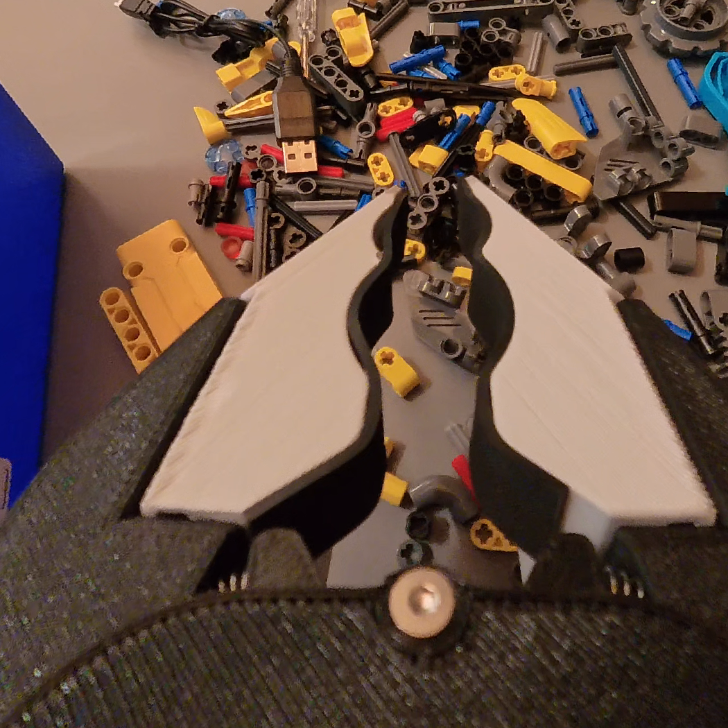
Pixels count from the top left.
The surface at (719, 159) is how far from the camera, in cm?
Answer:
18.8 cm.
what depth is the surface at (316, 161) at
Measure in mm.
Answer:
200 mm.
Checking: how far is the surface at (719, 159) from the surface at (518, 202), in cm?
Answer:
8.2 cm.
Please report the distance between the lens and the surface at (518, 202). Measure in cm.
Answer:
19.2 cm.
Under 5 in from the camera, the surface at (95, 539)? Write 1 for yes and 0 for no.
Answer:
1
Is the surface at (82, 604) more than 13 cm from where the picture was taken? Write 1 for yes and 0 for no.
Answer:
0
